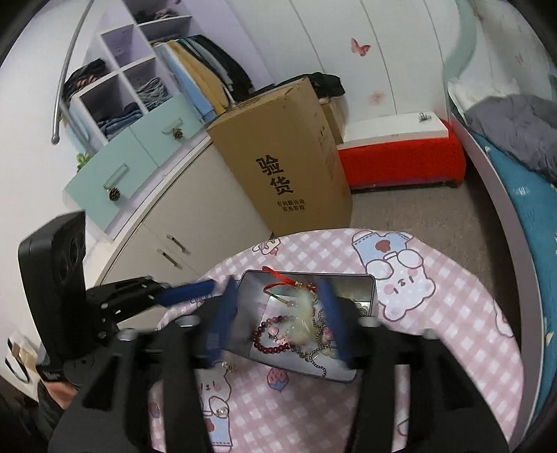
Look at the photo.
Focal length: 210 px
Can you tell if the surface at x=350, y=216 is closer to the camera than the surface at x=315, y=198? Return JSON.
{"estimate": false}
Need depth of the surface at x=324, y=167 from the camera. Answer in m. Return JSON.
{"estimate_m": 0.864}
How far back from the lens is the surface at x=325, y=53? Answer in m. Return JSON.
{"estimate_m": 0.964}
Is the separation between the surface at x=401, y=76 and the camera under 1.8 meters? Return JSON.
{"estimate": true}
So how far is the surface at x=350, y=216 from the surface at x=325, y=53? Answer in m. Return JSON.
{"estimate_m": 1.028}
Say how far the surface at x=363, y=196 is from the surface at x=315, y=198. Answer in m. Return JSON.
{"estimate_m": 0.491}
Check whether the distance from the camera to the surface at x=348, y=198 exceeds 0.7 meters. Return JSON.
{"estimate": true}
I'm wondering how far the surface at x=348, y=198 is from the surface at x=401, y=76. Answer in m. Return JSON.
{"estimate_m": 0.870}
